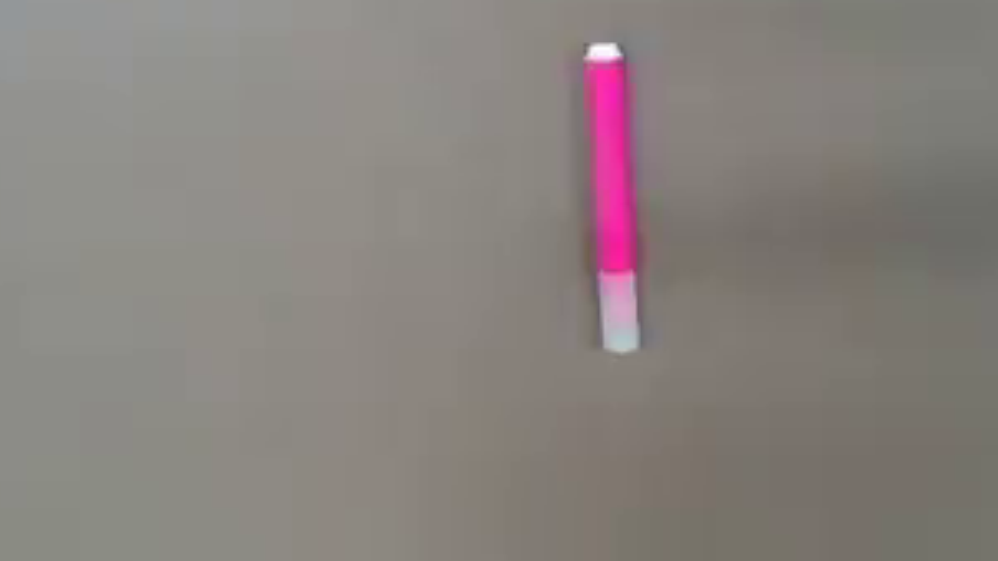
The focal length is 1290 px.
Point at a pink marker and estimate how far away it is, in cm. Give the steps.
Pixel: (605, 58)
Opposite edges: (605, 44), (621, 352)
Span in pixels = √((621 − 605)² + (352 − 44)²) = 308 px
True span ≈ 13.4 cm
Depth = focal length × true span / span in pixels = 1290 × 13.4 / 308 = 56.1 cm
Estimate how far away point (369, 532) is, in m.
0.59
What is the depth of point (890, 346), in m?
0.57
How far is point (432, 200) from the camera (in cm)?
55.6
